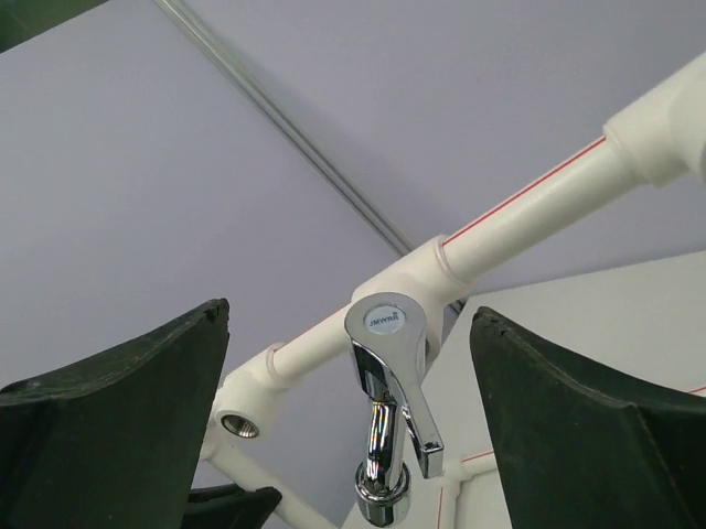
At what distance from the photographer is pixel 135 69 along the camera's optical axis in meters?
0.786

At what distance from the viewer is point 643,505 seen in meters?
0.064

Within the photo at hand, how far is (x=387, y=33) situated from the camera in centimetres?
63.4

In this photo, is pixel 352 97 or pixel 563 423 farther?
pixel 352 97

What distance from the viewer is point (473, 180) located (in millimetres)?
738

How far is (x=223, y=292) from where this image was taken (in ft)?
2.571

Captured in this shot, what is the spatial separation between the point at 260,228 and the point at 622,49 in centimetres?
62.7

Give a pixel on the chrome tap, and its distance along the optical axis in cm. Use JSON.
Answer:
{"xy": [386, 423], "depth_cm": 17.0}

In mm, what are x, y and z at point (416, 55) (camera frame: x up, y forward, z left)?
(308, 633, -91)

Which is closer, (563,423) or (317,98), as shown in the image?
(563,423)

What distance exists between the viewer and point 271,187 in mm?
867

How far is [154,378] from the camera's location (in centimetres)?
9.7

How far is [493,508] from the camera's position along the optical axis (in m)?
0.545

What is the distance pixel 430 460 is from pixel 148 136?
81.2 centimetres

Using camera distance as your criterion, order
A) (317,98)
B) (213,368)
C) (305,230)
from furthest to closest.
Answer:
(305,230) > (317,98) > (213,368)

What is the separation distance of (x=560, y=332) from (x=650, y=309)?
0.434 ft

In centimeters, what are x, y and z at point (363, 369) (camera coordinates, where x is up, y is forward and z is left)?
(-4.0, 16.4, -0.3)

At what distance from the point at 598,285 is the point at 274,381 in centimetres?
60.5
